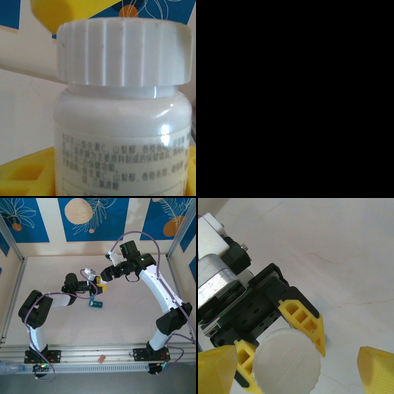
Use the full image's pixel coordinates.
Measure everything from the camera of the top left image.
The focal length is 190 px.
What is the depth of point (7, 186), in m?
0.061
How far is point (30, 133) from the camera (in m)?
0.389
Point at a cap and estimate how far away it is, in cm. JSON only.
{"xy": [122, 52], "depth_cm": 5.4}
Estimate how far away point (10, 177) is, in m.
0.067
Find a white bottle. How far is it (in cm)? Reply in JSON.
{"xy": [119, 129], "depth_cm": 5.3}
